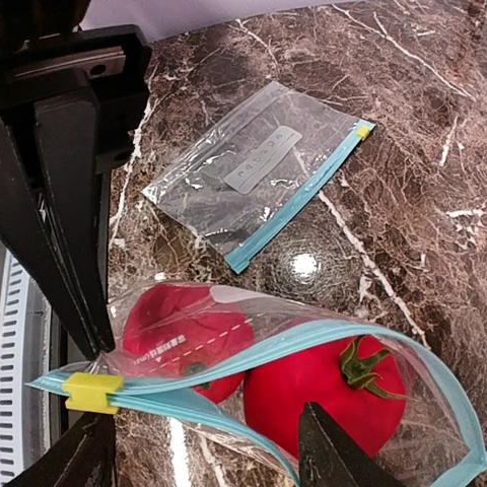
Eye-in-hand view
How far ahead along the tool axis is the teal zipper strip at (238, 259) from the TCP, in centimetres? 17.6 centimetres
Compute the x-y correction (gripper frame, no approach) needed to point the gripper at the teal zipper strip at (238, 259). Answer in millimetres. right: 25 millimetres, down: 39 millimetres
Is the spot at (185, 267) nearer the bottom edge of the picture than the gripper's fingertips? no
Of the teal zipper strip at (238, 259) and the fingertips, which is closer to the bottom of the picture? the fingertips
